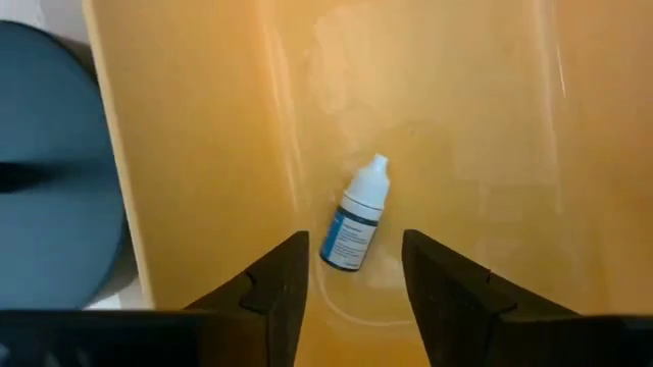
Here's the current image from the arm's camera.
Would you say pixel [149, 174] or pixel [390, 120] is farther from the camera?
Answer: Pixel [390, 120].
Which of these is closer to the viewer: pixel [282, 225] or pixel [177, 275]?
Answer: Pixel [177, 275].
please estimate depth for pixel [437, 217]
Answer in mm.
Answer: About 139 millimetres.
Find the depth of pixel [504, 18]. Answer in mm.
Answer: About 127 millimetres.
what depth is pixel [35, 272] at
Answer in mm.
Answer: About 161 millimetres.
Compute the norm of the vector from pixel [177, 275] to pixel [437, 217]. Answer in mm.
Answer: About 101 millimetres.
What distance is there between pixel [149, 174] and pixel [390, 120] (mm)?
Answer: About 94 millimetres.
